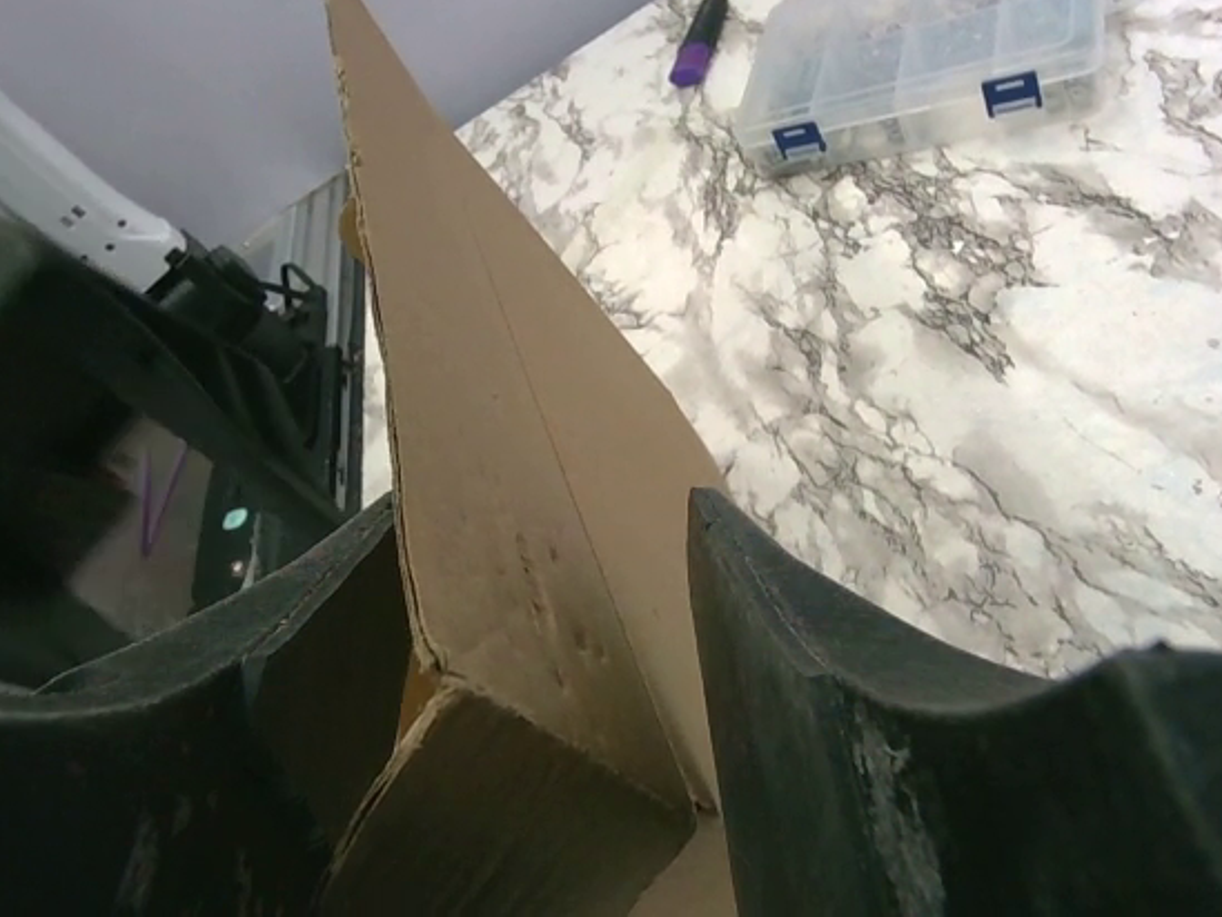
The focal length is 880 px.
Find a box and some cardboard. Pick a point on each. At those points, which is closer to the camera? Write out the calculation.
Box: at (976, 38), depth ≈ 47.8 cm
Cardboard: at (557, 755), depth ≈ 8.8 cm
Compare the depths: 8.8 < 47.8
Closer: cardboard
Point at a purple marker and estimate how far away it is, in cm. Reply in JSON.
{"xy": [695, 54], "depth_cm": 68.0}
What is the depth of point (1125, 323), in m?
0.384
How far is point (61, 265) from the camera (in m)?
0.225
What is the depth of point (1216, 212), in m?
0.392
